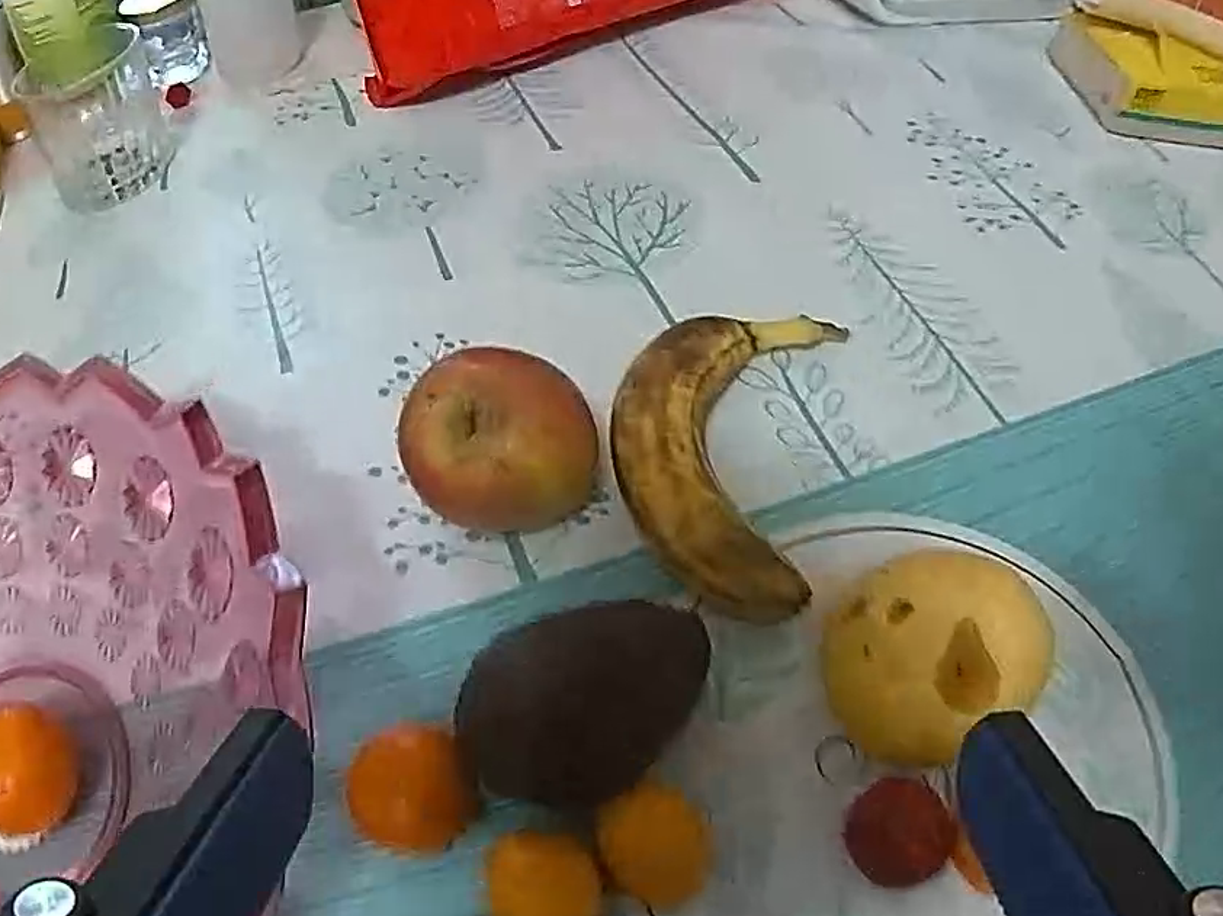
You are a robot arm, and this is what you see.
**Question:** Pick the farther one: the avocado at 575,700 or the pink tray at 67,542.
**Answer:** the pink tray

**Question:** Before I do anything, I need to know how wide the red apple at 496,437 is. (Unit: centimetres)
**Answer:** about 6.7 cm

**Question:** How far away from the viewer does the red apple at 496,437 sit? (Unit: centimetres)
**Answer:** about 28.3 cm

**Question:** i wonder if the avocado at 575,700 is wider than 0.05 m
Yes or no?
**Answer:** yes

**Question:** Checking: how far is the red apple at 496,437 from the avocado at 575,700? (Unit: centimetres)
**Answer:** about 9.1 cm

